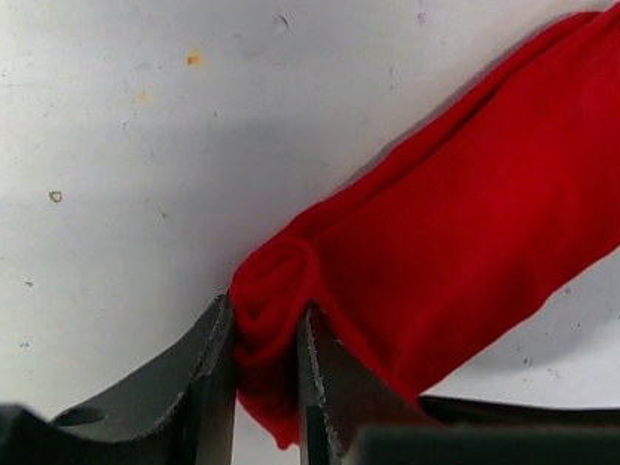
Q1. Which is at less depth: the spot at (535, 416) or the spot at (247, 433)?
A1. The spot at (535, 416).

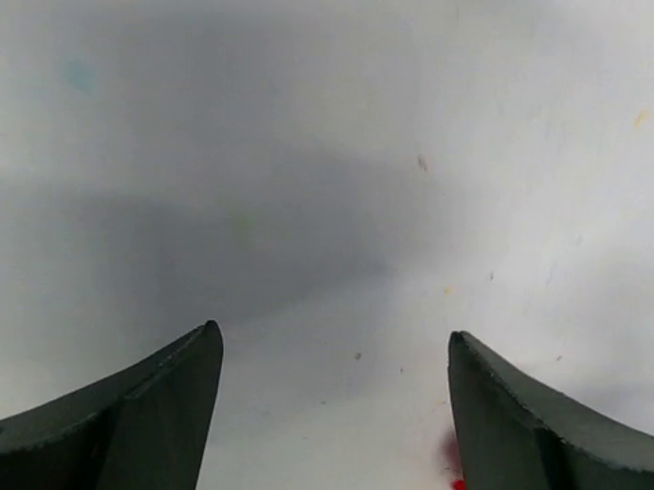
Q2. Which is at less depth: the spot at (160, 400) or the spot at (85, 263)?
A2. The spot at (160, 400).

